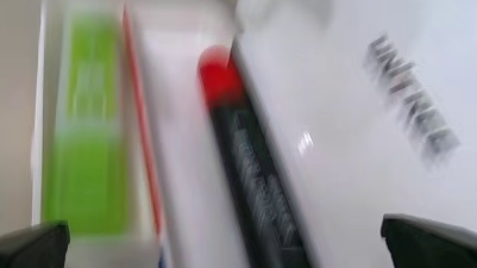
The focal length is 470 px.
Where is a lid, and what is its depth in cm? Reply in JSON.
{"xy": [414, 81], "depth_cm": 15.2}
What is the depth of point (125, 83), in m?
0.198
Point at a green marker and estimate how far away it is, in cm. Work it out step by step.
Pixel: (86, 182)
Edges: (55, 125), (123, 125)
Size in pixels = 123 − 55 = 68 px
True size ≈ 2.5 cm
Depth = focal length × true size / size in pixels = 470 × 2.5 / 68 = 17.3 cm
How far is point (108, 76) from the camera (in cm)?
18.8
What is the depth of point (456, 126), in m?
0.138
